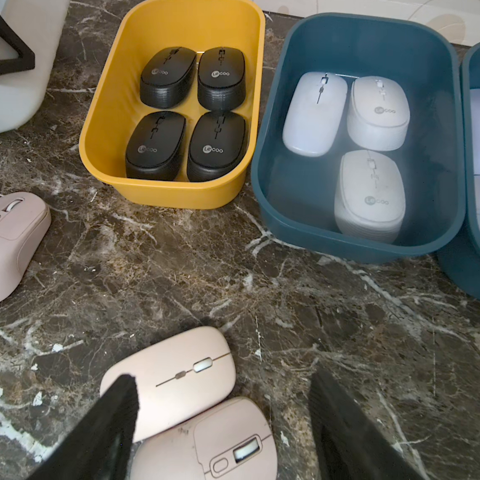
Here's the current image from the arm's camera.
the dark teal plastic box at <357, 46> horizontal offset from tool tip ... 147 mm right
depth at the dark teal plastic box at <357, 46> ... 316 mm
fingertip advance needed to reach the yellow plastic box at <200, 23> ... 359 mm
L/R of the yellow plastic box at <200, 23> w.r.t. gripper ... left
